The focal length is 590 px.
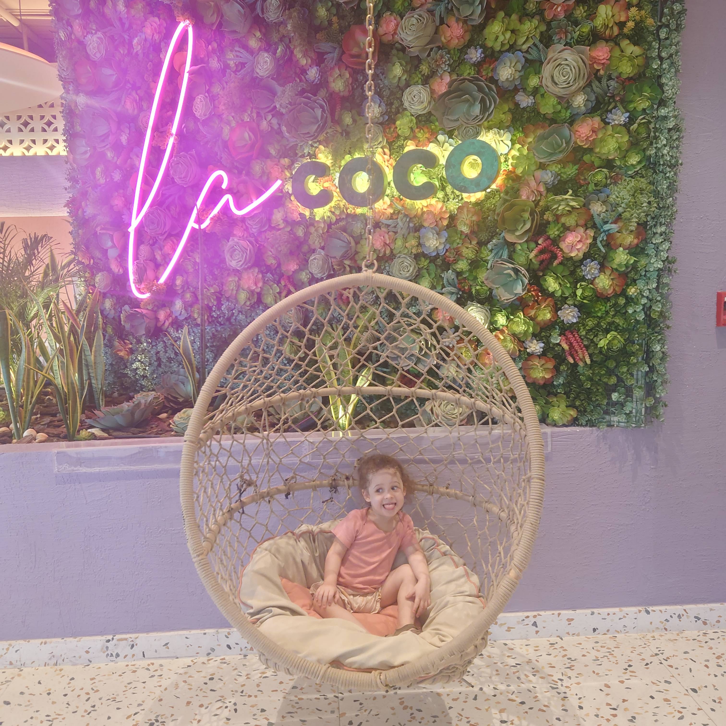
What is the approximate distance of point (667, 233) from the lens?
2.14 m

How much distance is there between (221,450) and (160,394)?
61cm

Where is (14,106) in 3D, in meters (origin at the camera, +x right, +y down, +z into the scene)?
(-1.43, -1.06, 2.42)

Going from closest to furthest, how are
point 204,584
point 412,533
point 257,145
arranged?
point 204,584, point 412,533, point 257,145

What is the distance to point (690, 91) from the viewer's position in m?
2.13

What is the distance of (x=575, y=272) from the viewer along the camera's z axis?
7.38 ft

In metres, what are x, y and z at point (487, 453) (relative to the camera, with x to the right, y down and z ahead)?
(0.44, 0.32, 2.09)

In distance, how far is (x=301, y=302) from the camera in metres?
1.64

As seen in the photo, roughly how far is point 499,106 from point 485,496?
1464mm

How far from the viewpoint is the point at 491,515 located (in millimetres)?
2252

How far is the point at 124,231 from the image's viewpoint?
2.55 meters

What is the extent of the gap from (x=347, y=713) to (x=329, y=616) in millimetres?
353

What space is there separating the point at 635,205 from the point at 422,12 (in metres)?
1.06

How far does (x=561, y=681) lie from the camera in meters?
1.97

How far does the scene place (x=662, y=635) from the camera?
2.24m

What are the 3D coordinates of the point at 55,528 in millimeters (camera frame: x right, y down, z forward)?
(-1108, 597, 2117)

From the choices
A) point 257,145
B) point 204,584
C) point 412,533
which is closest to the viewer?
point 204,584

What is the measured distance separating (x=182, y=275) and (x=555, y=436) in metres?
1.66

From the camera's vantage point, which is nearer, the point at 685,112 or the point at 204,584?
the point at 204,584

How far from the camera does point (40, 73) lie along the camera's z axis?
2.28 m

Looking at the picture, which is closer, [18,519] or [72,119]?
[18,519]

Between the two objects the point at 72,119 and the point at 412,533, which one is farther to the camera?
the point at 72,119

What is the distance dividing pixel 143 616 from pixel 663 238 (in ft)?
7.70
